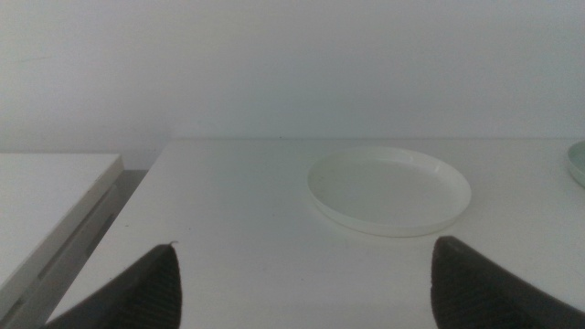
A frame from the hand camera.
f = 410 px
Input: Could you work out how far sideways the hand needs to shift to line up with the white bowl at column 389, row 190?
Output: right by 11.2 centimeters
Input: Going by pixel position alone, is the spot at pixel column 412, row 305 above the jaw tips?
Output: no
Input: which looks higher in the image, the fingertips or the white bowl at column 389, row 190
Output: the white bowl at column 389, row 190
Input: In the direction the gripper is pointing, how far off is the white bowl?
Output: 34.1 centimeters
